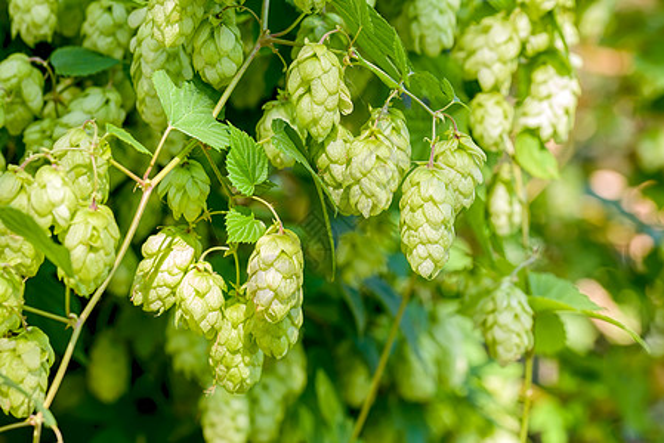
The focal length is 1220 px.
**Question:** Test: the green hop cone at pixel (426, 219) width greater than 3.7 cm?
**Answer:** Nope.

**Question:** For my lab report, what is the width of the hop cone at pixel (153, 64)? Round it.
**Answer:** Approximately 2 cm.

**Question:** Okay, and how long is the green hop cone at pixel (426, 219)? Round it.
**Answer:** Approximately 4 cm.

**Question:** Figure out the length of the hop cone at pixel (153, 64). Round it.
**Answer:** Approximately 4 cm.

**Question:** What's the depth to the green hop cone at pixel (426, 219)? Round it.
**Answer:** Approximately 41 cm.

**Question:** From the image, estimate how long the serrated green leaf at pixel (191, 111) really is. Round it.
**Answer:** Approximately 4 cm.

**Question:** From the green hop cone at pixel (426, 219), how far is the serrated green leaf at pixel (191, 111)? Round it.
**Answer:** Approximately 9 cm.

